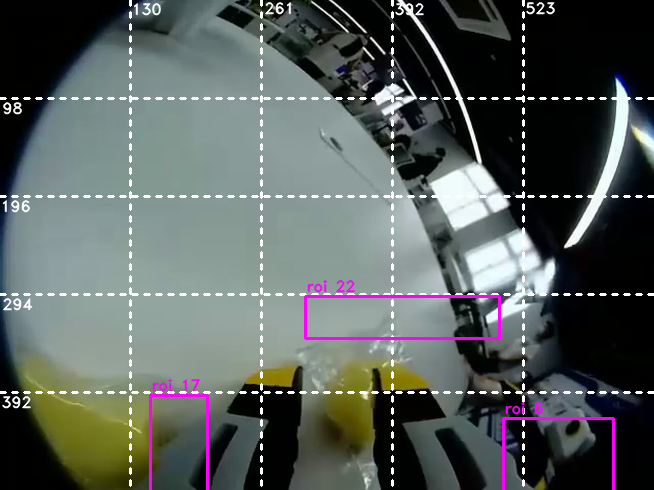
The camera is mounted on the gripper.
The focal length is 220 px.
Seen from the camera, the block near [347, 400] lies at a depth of 0.121 m.
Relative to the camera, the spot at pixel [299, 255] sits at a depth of 0.182 m.
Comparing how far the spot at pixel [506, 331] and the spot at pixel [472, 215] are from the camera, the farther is the spot at pixel [472, 215].
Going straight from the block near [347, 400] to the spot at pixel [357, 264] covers 0.164 m.
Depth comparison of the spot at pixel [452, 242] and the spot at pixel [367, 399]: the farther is the spot at pixel [452, 242].
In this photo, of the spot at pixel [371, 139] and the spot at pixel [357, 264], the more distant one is the spot at pixel [371, 139].
